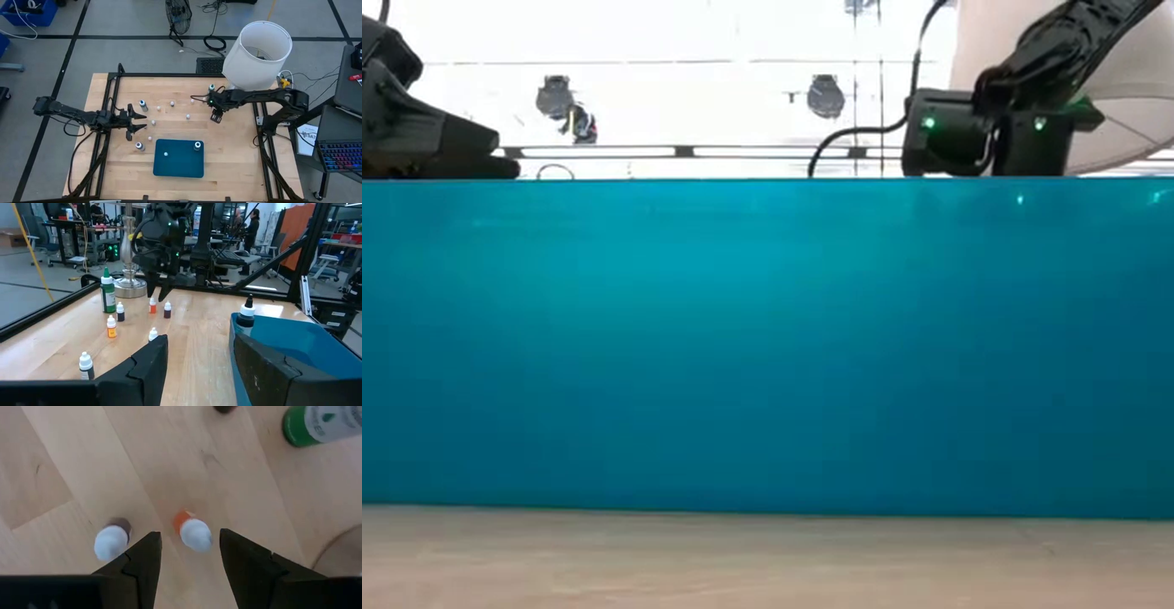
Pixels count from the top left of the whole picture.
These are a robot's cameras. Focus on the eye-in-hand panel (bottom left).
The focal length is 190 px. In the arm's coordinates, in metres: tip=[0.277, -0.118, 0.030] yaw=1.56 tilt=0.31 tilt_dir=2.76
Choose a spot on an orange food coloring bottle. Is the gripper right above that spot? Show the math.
Orange food coloring bottle: at (191, 531)
Where the gripper would land: (192, 536)
Gap right in the picture ≈ -0.001 m
Gap up in the picture ≈ 0.003 m
Picture right, in the arm's axes = (cos(yaw), sin(yaw)) = (cos(1.56), sin(1.56)) = (0.011, 1.000)
Picture up, in the arm's axes = (-sin(yaw), cos(yaw)) = (-1.000, 0.011)
Move = gap right × picture right + gap up × picture up = -0.001 × (0.011, 1.000) + 0.003 × (-1.000, 0.011) = (-0.003, -0.001) m
New position = tip + move = (0.277, -0.118) + (-0.003, -0.001) = (0.274, -0.119) m
Length of the move = √((-0.003)² + (-0.001)²) = 0.003 m
Lined up (within 0.02 m)? 0.003 < 0.02, so yes
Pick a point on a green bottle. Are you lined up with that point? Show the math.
Green bottle: at (317, 419)
Where the gripper would land: (192, 536)
Gap right in the picture ≈ 0.080 m
Gap up in the picture ≈ 0.070 m
Picture right, in the arm's axes = (cos(yaw), sin(yaw)) = (cos(1.56), sin(1.56)) = (0.011, 1.000)
Picture up, in the arm's axes = (-sin(yaw), cos(yaw)) = (-1.000, 0.011)
Move = gap right × picture right + gap up × picture up = 0.080 × (0.011, 1.000) + 0.070 × (-1.000, 0.011) = (-0.069, 0.081) m
New position = tip + move = (0.277, -0.118) + (-0.069, 0.081) = (0.208, -0.037) m
Length of the move = √((-0.069)² + 0.081²) = 0.106 m
Lined up (within 0.02 m)? 0.106 ≥ 0.02, so no
